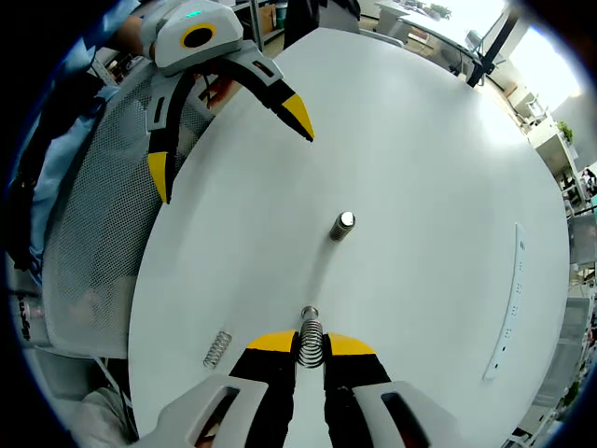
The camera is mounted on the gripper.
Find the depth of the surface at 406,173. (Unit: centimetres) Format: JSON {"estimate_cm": 22.8}
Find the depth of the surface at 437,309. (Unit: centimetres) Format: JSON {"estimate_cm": 19.4}
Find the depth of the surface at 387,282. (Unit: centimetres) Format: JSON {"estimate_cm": 20.1}
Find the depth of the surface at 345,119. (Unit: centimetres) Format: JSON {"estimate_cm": 24.3}
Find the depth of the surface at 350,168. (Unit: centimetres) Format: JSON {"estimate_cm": 22.7}
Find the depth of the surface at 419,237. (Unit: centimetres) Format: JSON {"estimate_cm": 21.1}
